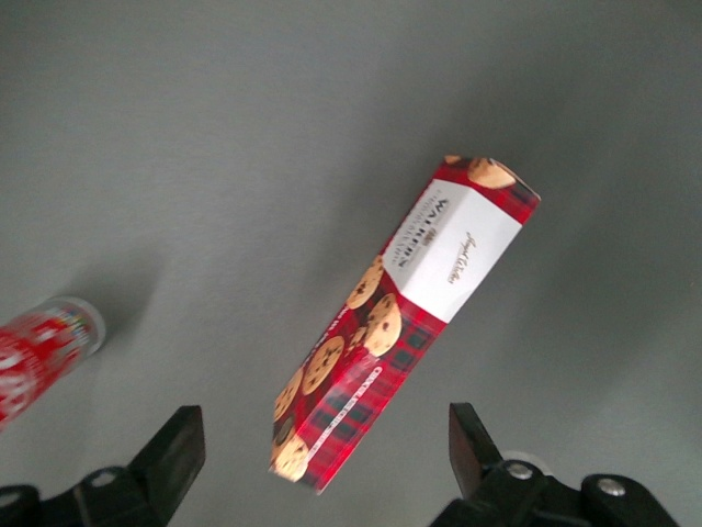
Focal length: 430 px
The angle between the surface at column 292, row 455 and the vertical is 79 degrees.
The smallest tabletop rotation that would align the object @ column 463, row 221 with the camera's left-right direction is 56 degrees.
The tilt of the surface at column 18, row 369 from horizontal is 89 degrees.
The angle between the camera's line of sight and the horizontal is 76 degrees.
